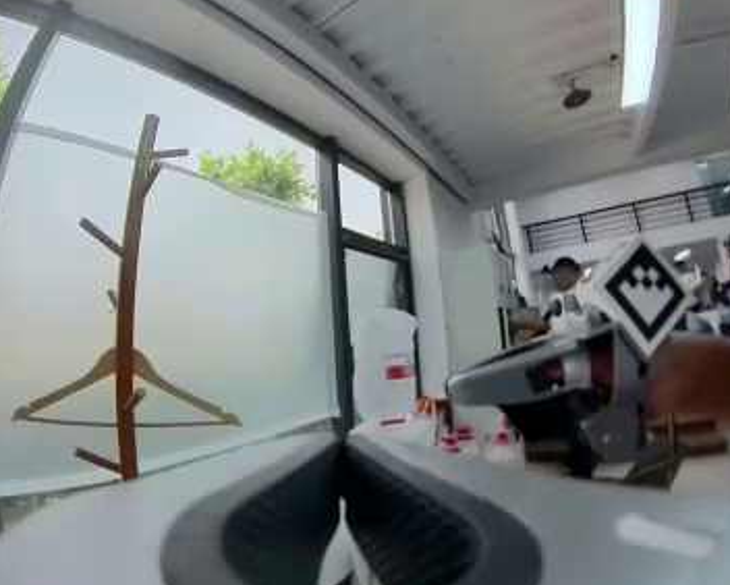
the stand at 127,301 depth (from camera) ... 1.6 feet
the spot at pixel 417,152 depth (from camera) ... 8.0 feet
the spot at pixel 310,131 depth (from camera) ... 6.2 feet
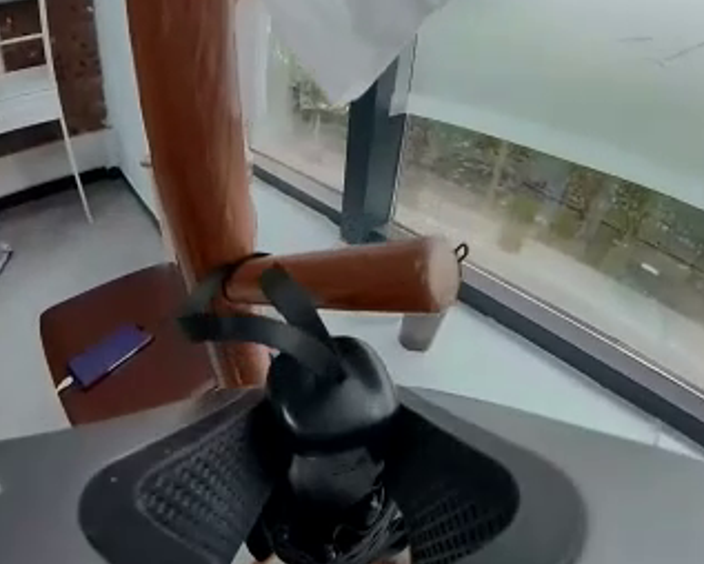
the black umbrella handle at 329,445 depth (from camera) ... 0.3 feet
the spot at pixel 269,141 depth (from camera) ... 4.0 feet
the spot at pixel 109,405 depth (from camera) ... 1.5 feet
